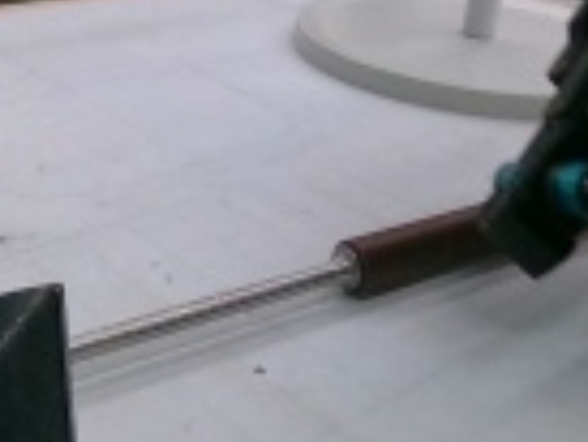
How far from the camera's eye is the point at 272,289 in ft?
0.921

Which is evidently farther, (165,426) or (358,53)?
(358,53)

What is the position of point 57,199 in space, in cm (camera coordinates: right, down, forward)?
(-8.5, -0.7, 33.9)

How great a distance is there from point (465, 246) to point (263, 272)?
2.69 inches

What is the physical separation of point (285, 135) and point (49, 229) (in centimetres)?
13.0

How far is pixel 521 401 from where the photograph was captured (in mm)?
254

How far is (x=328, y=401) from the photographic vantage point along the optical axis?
9.73 inches

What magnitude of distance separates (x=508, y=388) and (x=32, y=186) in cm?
18.9

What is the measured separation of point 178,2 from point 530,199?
0.379 metres

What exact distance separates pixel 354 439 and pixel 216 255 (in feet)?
0.324

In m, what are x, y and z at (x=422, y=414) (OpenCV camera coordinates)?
(0.034, 0.052, 0.245)

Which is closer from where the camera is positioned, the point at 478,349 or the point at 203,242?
the point at 478,349

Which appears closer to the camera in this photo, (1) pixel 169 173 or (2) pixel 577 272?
(2) pixel 577 272

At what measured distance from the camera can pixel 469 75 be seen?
1.562 feet

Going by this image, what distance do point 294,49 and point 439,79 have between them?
97mm

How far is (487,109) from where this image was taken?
456mm

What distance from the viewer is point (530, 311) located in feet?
0.974

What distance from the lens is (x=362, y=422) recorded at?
24.0 centimetres

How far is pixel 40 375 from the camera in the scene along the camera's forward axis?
0.099 m

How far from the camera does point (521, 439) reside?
0.239 metres

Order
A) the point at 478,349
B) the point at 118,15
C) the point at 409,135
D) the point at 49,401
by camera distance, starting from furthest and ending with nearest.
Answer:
1. the point at 118,15
2. the point at 409,135
3. the point at 478,349
4. the point at 49,401

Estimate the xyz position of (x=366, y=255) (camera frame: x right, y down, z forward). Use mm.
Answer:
(23, 11, 291)

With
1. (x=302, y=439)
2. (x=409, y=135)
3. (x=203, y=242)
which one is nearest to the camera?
(x=302, y=439)
